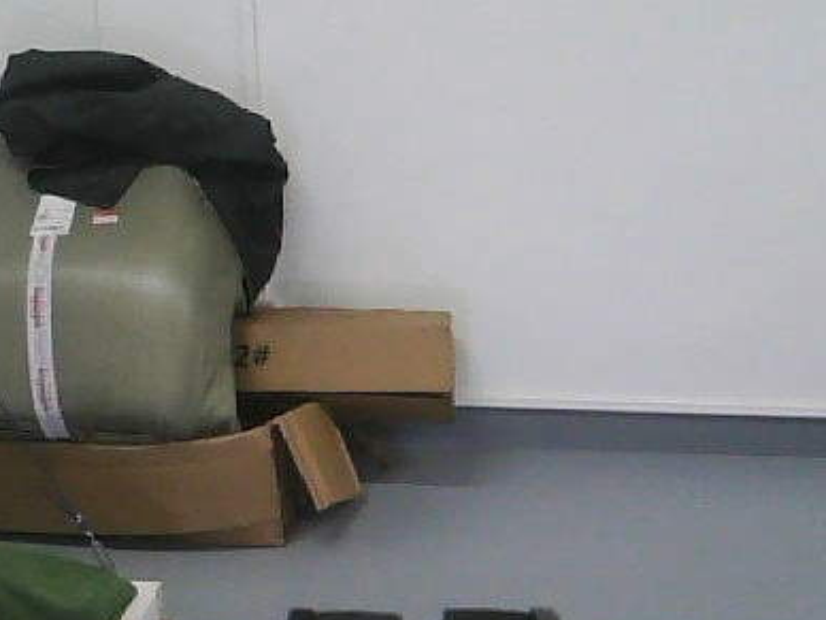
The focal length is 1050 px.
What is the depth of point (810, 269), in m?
2.300
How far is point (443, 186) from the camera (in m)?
2.303
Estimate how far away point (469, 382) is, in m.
2.457
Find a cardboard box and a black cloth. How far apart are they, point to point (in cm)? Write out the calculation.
Cardboard box: at (235, 488), depth: about 195.8 cm
Black cloth: at (92, 116), depth: about 200.3 cm
Difference across the image: about 75.5 cm
Depth difference = 200.3 - 195.8 = 4.5 cm
Total distance = sqrt(difference across the image^2 + depth difference^2) = sqrt(75.5^2 + 4.5^2) = 75.6 cm
